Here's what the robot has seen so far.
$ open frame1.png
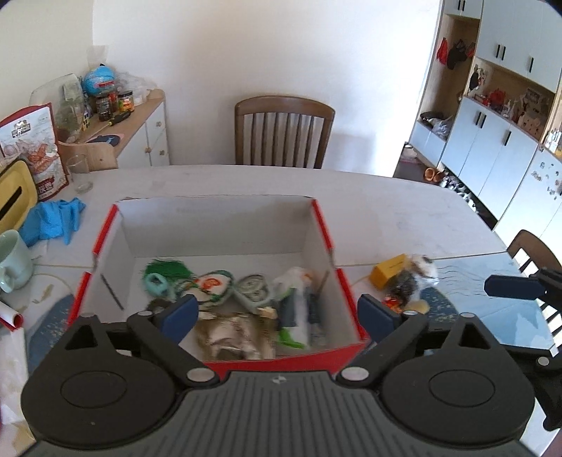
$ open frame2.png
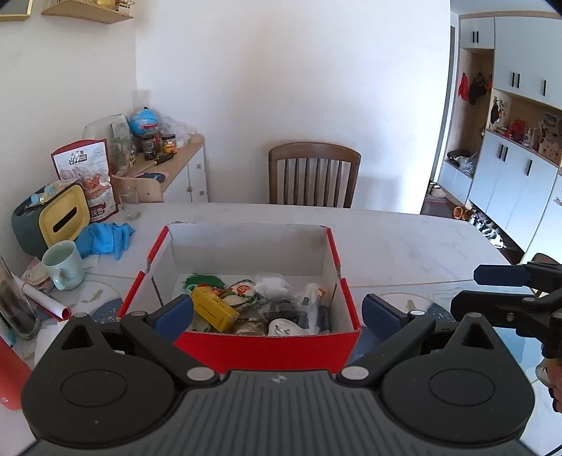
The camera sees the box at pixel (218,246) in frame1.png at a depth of 0.394 meters.
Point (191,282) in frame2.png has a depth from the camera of 0.458 meters.
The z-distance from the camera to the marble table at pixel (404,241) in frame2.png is 0.602 meters.
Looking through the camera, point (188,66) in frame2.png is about 1.035 meters away.
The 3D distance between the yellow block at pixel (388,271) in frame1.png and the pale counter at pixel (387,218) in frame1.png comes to 0.187 meters.
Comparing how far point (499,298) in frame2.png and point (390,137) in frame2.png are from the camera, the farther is point (390,137) in frame2.png.
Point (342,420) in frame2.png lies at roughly 0.041 meters from the camera.
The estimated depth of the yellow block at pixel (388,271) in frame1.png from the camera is 0.380 meters.
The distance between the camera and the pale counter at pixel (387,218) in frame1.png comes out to 0.532 meters.
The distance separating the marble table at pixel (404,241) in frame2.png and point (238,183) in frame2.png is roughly 0.999 meters.
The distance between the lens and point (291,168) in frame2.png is 1.288 meters.
